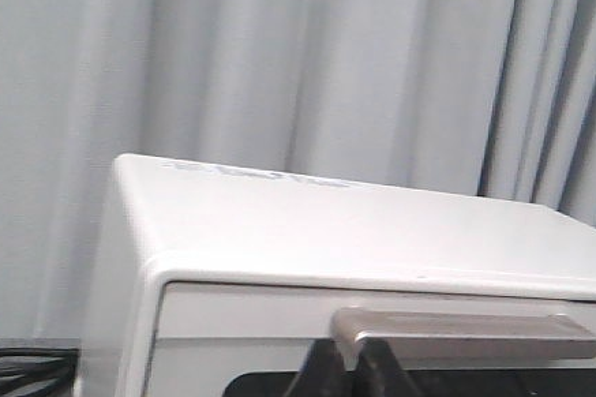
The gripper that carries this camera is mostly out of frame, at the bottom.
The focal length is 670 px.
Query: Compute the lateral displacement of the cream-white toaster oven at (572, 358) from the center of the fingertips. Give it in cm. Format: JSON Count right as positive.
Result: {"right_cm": 11}
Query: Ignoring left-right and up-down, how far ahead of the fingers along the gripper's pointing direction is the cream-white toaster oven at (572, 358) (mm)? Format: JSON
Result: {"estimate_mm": 174}
